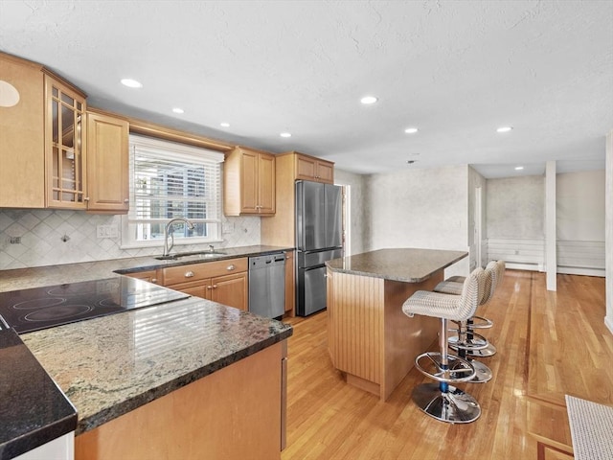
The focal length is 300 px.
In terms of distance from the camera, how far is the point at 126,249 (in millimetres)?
2961

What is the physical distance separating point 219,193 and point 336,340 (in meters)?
2.42

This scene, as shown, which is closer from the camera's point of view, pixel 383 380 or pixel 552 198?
pixel 383 380

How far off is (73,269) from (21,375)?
198 centimetres

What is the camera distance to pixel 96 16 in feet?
4.72

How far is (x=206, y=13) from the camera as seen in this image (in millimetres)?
1426

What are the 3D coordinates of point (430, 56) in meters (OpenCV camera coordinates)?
(0.75, -1.05, 1.80)

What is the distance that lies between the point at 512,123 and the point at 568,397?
8.13 ft

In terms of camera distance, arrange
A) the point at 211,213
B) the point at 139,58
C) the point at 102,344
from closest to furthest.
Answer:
the point at 102,344 < the point at 139,58 < the point at 211,213

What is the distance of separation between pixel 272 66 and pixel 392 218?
15.7ft

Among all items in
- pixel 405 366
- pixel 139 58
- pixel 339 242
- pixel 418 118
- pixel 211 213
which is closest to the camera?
pixel 139 58

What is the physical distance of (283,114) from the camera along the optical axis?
2.75 m

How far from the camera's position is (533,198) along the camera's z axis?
6.89 meters

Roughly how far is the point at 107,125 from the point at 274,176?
2.01 metres

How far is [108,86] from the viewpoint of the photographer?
217 centimetres

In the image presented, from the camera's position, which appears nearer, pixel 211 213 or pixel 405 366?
pixel 405 366

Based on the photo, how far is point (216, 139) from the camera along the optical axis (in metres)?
3.59

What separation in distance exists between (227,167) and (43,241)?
198cm

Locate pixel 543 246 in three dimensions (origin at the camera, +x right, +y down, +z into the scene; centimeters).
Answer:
(539, 38, 677)

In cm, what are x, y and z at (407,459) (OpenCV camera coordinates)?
(54, 122, 159)

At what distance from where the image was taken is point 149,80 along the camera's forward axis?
2.07 m

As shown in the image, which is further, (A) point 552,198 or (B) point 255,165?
(A) point 552,198

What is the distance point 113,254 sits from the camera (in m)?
2.86
